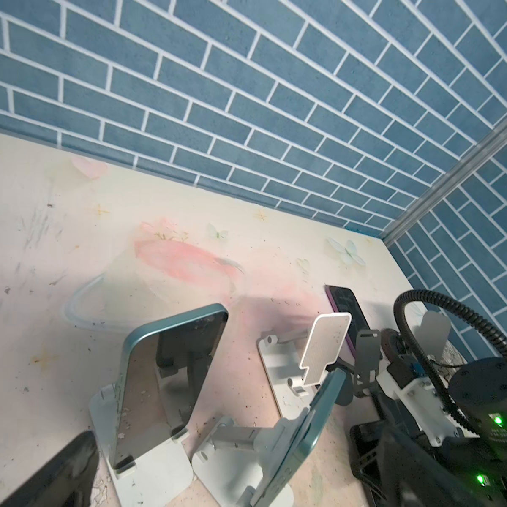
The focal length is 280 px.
> how far sideways is the white phone stand at x=253, y=448 from the tool tip
Right 17 millimetres.
> Robot self-check: advance 52 millimetres in gripper direction; still short of the white phone stand at x=253, y=448? Return a boolean.
True
